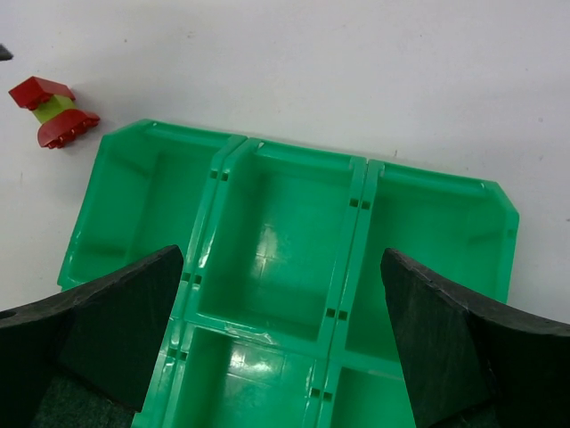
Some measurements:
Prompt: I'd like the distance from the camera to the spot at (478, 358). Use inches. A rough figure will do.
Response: 3 in

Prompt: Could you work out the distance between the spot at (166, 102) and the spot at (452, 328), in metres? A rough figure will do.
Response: 0.40 m

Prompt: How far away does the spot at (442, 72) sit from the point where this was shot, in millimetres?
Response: 369 mm

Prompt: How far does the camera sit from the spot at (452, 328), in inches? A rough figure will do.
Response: 3 in

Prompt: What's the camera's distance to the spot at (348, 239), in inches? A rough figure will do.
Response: 11 in

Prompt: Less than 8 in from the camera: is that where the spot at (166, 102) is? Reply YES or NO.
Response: NO

